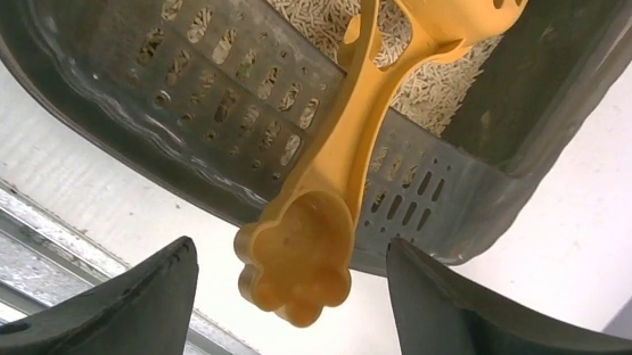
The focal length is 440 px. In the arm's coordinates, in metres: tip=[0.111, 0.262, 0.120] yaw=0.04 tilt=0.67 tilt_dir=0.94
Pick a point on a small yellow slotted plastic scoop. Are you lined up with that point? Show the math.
Small yellow slotted plastic scoop: at (296, 250)
Where the gripper would land if lowered straight down: (292, 246)
Offset right in the image ~ 0.001 m
Offset up in the image ~ 0.000 m
Image right, in the arm's axes = (cos(yaw), sin(yaw)) = (cos(0.04), sin(0.04)) = (0.999, 0.040)
Image up, in the arm's axes = (-sin(yaw), cos(yaw)) = (-0.040, 0.999)
Move = offset right * image right + offset up * image up = 0.001 * (0.999, 0.040) + 0.000 * (-0.040, 0.999) = (0.001, 0.000) m
New position = tip + move = (0.111, 0.262) + (0.001, 0.000) = (0.112, 0.262) m
Distance to move = sqrt(0.001**2 + 0.000**2) = 0.001 m
Lined up (within 0.02 m)? 0.001 < 0.02, so yes
